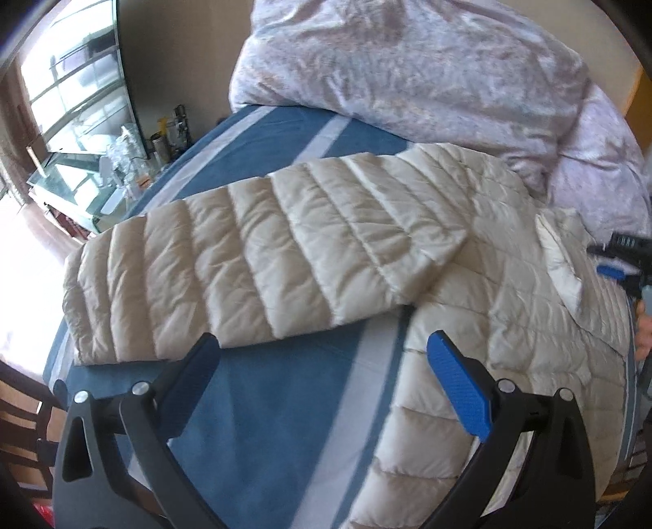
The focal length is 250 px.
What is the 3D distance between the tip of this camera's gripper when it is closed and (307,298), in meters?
0.05

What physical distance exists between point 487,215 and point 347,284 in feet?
0.69

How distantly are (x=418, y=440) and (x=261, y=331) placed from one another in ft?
0.44

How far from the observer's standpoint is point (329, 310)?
6.95 inches

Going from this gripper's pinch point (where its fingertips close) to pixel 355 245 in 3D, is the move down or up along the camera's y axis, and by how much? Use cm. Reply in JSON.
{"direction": "up", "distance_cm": 5.1}

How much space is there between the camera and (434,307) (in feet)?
0.60

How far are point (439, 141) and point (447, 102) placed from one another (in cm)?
7.2

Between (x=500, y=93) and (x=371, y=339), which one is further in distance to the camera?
(x=500, y=93)

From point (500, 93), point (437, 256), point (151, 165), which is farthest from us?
point (151, 165)

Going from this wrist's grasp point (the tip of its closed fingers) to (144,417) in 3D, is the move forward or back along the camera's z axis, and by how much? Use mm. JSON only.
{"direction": "back", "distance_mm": 83}

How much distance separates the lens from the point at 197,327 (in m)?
0.16

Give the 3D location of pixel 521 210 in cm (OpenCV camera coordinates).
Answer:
(28.2, -8.0, 27.1)

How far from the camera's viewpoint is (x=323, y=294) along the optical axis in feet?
0.59

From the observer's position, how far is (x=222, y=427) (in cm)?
14.1

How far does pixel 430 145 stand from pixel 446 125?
0.238ft

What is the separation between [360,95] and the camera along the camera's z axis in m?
0.32

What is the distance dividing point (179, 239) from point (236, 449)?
177 mm

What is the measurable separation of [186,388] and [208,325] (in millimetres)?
99

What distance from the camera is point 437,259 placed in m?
0.19

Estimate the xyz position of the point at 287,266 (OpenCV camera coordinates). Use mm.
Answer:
(-28, 1, 190)

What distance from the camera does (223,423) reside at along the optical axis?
0.469 ft

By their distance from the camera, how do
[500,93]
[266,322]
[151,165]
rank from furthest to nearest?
1. [151,165]
2. [500,93]
3. [266,322]

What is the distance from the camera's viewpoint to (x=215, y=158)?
281mm

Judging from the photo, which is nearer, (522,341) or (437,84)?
(522,341)

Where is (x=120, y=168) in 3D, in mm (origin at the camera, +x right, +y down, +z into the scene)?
(-619, -297, 527)

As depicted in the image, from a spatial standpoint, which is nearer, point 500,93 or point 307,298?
point 307,298

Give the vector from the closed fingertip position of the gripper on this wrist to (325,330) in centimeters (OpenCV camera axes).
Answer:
(0.1, 1.5, 5.9)
